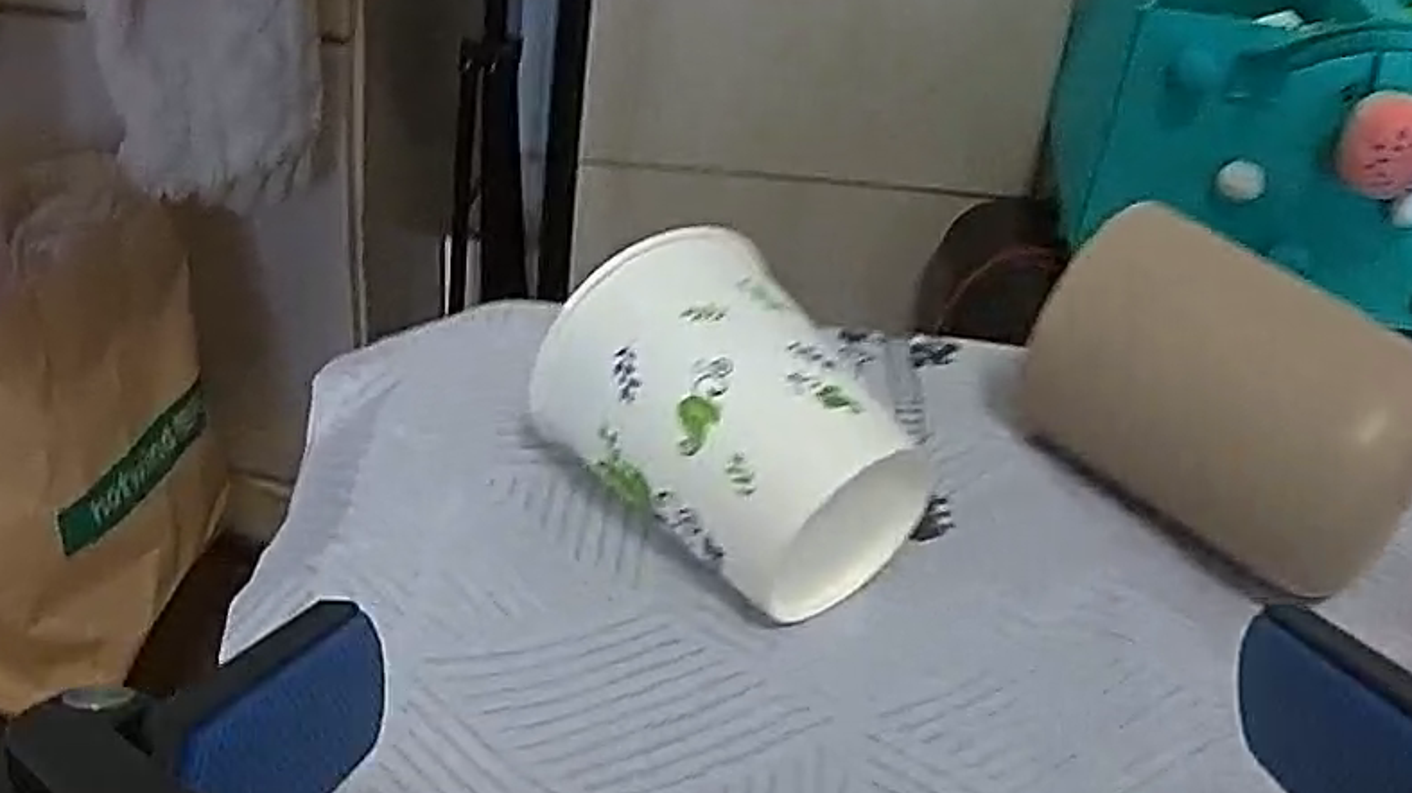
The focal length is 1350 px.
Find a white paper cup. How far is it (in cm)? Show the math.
Pixel: (686, 381)
Endpoints: (586, 283), (888, 558)
Apparent size = √((888 − 586)² + (558 − 283)²) = 408 px
Actual size ≈ 9.8 cm
Depth = focal length × actual size / apparent size = 1350 × 9.8 / 408 = 32.4 cm
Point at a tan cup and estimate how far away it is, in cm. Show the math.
Pixel: (1194, 372)
Endpoints: (1166, 517), (1297, 278)
Apparent size = √((1297 − 1166)² + (517 − 278)²) = 273 px
Actual size ≈ 7.3 cm
Depth = focal length × actual size / apparent size = 1350 × 7.3 / 273 = 36.1 cm
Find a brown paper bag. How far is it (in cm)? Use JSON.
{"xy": [27, 478], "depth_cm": 78.3}
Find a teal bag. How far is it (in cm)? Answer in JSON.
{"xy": [1342, 121], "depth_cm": 74.4}
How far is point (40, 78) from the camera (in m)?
1.005
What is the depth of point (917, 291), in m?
1.000
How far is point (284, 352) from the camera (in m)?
1.125
